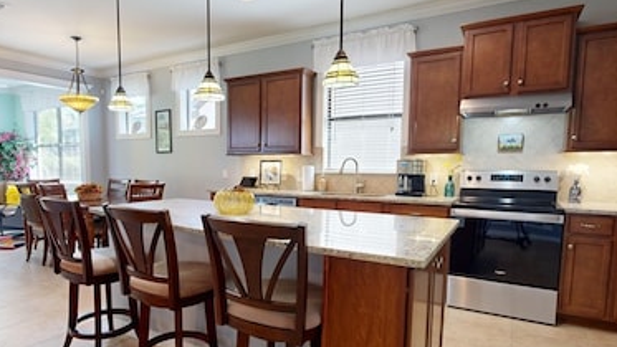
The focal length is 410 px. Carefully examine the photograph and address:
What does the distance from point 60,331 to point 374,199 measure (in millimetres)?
2798

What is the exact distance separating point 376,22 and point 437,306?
10.5 ft

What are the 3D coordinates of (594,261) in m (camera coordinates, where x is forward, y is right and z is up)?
(3.23, 2.05, -0.66)

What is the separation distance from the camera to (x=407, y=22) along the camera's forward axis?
433cm

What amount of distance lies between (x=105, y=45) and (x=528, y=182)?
506 centimetres

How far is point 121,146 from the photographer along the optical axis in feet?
21.3

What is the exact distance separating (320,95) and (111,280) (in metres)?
3.16

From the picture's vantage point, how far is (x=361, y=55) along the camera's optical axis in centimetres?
448

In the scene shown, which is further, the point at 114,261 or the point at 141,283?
the point at 114,261

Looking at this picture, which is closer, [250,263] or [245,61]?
[250,263]

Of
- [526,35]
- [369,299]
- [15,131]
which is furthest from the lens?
[15,131]

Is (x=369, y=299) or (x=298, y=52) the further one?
(x=298, y=52)

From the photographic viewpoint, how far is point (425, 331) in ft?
6.19

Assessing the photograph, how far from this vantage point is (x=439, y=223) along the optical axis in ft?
7.71

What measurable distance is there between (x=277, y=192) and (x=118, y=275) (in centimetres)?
234

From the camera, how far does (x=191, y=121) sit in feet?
19.0

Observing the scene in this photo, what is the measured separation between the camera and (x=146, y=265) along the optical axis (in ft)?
6.33

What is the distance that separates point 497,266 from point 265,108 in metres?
2.82

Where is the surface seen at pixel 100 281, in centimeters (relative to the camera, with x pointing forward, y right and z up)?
(226, -125, -65)

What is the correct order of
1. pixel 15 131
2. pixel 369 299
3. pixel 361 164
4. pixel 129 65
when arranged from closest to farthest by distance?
1. pixel 369 299
2. pixel 361 164
3. pixel 129 65
4. pixel 15 131

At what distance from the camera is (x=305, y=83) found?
458cm

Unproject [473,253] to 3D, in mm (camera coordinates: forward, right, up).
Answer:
(3497, 1314, -667)

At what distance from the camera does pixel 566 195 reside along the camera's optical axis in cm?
377
